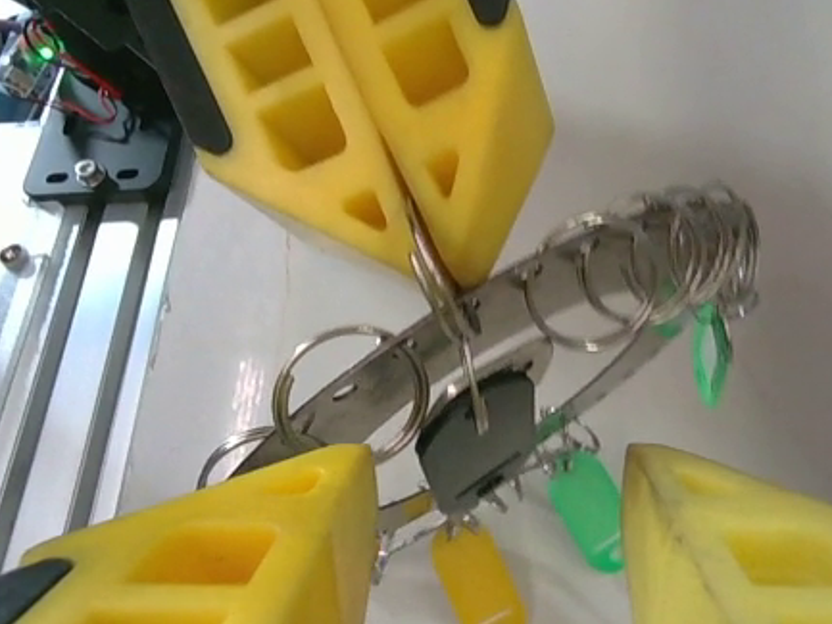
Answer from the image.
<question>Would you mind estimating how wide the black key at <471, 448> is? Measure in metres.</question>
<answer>0.022</answer>
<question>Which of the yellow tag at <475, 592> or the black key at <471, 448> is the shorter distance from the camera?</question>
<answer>black key</answer>
